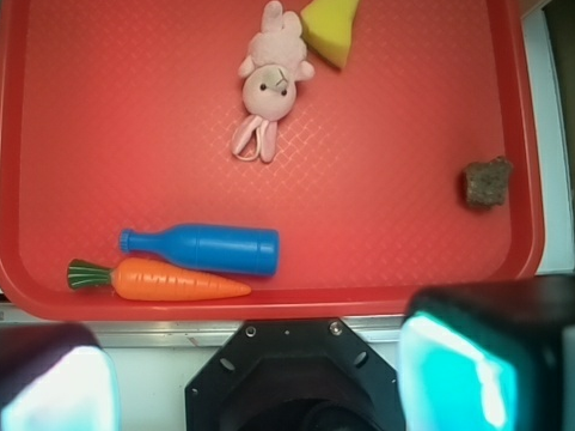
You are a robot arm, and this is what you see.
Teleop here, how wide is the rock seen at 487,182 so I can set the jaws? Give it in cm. 3.2 cm
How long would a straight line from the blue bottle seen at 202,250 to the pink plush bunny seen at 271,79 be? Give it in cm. 12.8 cm
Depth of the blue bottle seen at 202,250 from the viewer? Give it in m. 0.268 m
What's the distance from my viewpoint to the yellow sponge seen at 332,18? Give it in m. 0.280 m
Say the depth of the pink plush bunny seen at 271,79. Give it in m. 0.274 m
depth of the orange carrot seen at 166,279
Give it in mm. 271 mm
